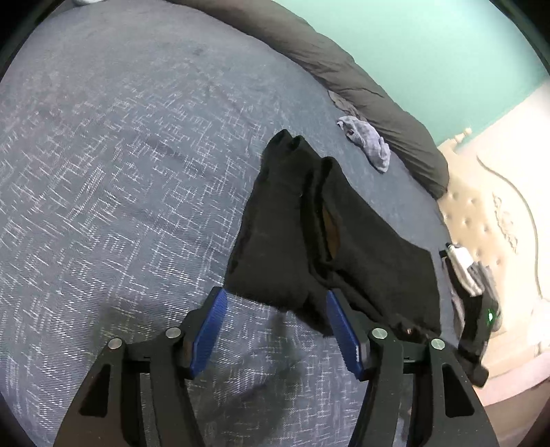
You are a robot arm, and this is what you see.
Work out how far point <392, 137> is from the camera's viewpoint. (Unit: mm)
809

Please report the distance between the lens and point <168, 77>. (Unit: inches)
7.7

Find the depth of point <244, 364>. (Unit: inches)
5.2

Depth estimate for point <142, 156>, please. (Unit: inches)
5.8

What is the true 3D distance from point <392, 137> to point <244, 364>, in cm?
103.7

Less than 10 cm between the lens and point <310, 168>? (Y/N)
N

